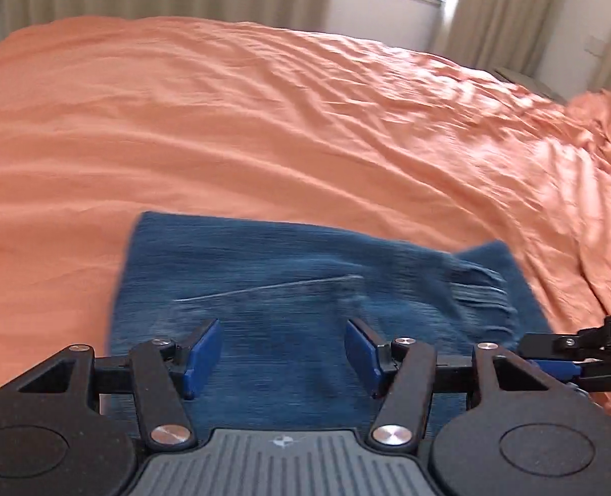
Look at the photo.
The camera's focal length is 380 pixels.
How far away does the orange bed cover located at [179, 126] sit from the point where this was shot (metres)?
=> 0.408
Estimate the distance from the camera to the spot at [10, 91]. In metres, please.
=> 0.403
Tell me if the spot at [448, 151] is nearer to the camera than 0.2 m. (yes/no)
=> No
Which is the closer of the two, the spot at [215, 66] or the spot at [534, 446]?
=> spot at [534, 446]
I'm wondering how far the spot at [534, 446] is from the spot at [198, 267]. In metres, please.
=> 0.238
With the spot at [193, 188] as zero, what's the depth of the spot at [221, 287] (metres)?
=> -0.087
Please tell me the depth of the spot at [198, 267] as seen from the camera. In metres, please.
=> 0.259
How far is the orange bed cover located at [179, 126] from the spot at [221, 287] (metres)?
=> 0.246
